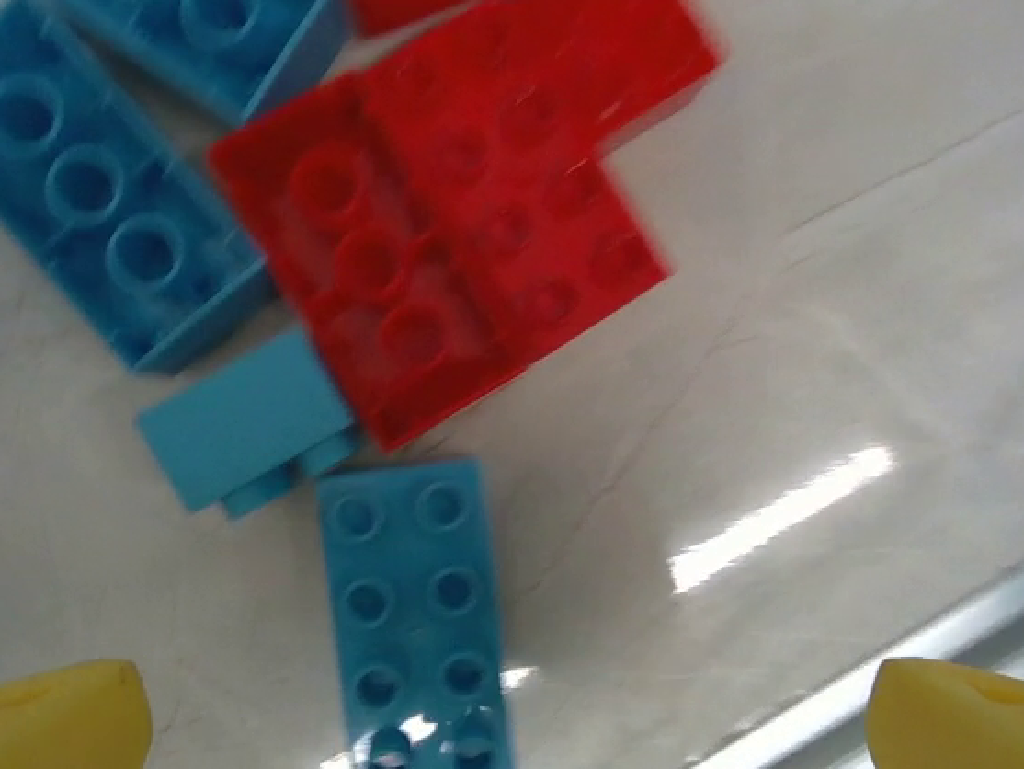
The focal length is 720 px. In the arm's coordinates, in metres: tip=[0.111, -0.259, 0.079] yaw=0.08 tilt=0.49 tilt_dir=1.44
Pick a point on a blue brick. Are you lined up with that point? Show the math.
Blue brick: pixel (416, 622)
Going straight down, the gripper lands at: (478, 614)
Gap right in the image: about -0.011 m
Gap up in the image: about -0.001 m
Image right, in the arm's axes = (cos(yaw), sin(yaw)) = (cos(0.08), sin(0.08)) = (0.997, 0.080)
Image up, in the arm's axes = (-sin(yaw), cos(yaw)) = (-0.080, 0.997)
Move = gap right * image right + gap up * image up = -0.011 * (0.997, 0.080) + (-0.001) * (-0.080, 0.997) = (-0.011, -0.002) m
New position = tip + move = (0.111, -0.259) + (-0.011, -0.002) = (0.100, -0.261) m
Length of the move = sqrt((-0.011)^2 + (-0.002)^2) = 0.011 m
Lined up (within 0.02 m)? 0.011 < 0.02, so yes
